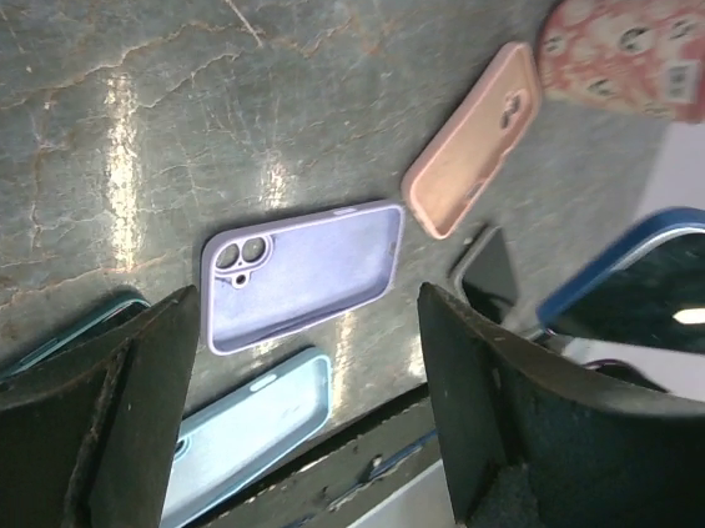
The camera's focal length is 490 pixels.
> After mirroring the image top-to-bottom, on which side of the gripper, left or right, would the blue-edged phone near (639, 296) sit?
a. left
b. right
b. right
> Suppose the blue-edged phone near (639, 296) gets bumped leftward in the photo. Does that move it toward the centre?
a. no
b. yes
b. yes
